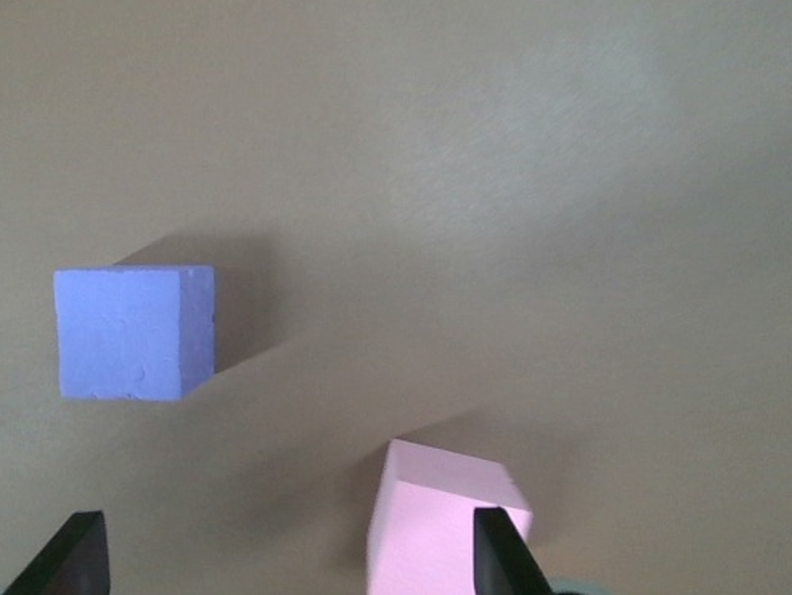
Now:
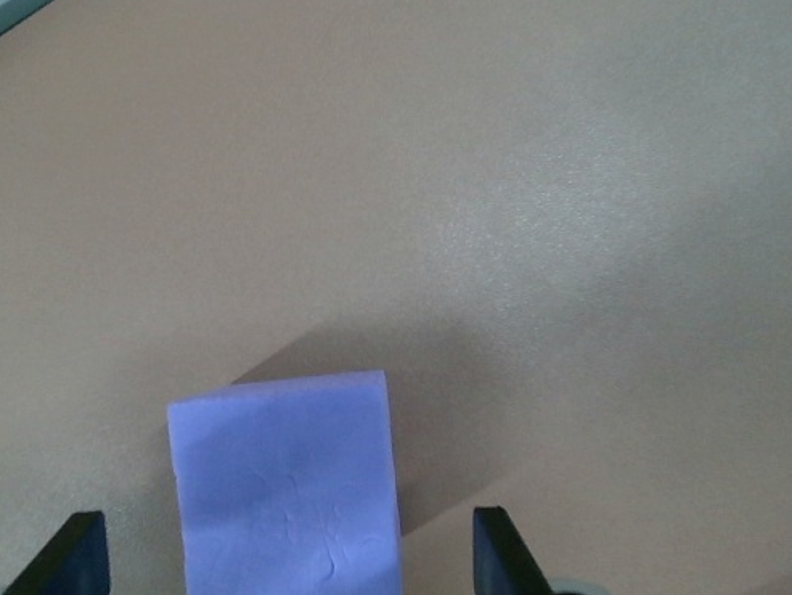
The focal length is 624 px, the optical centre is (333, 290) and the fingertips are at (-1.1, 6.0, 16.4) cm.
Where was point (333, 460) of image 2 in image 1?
[148, 314]
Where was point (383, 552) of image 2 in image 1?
[172, 368]
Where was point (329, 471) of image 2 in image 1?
[146, 320]
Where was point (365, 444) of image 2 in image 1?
[167, 306]
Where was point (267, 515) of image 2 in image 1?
[109, 341]
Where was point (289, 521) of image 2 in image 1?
[121, 346]
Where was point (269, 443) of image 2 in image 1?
[113, 301]
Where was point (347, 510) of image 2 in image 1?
[154, 343]
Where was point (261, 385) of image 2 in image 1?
[117, 266]
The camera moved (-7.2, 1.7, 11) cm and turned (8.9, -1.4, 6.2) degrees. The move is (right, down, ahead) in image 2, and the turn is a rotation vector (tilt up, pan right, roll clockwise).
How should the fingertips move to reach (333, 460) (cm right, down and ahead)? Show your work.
Same point in image 1: (148, 314)
Lens distortion: small
Corrected for the turn = (148, 314) rotated by (-8.9, 1.4, -6.2) degrees = (170, 431)
Parallax in x = 170 − 333 = -163 px
Pixels from centre = 170 − 333 = -163 px
Depth = (focal length × move right − pixels from centre × move ahead) ÷ parallax = (624 × (-7.2) − (-163) × 11) ÷ (-163) = (-4492.8 − (-1793)) ÷ (-163) = -2699.8 ÷ (-163) = 16.6 cm
Right of the camera = (x − centre x) × depth ÷ focal length = (333 − 333) × 16.6 ÷ 624 = 0.0 cm
Down from the camera = (y − centre y) × depth ÷ focal length = (460 − 290) × 16.6 ÷ 624 = 4.5 cm
From the fingertips = (right, down, depth) − fingertips = (0.0, 4.5, 16.6) − (-1.1, 6.0, 16.4) = (1.1, -1.5, 0.2) cm
Would closing now pinch that exact spot? maybe
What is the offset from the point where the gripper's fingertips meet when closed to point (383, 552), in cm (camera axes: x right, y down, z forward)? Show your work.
Same point in image 1: (172, 368)
Lens distortion: small
Corrected for the turn = (172, 368) rotated by (-8.9, 1.4, -6.2) degrees = (198, 485)
Parallax in x = 198 − 383 = -185 px
Pixels from centre = 198 − 333 = -135 px
Depth = (focal length × move right − pixels from centre × move ahead) ÷ parallax = (624 × (-7.2) − (-135) × 11) ÷ (-185) = (-4492.8 − (-1485)) ÷ (-185) = -3007.8 ÷ (-185) = 16.3 cm
Right of the camera = (x − centre x) × depth ÷ focal length = (383 − 333) × 16.3 ÷ 624 = 1.3 cm
Down from the camera = (y − centre y) × depth ÷ focal length = (552 − 290) × 16.3 ÷ 624 = 6.8 cm
From the fingertips = (right, down, depth) − fingertips = (1.3, 6.8, 16.3) − (-1.1, 6.0, 16.4) = (2.4, 0.8, -0.1) cm
Would closing now pinch that exact spot? maybe
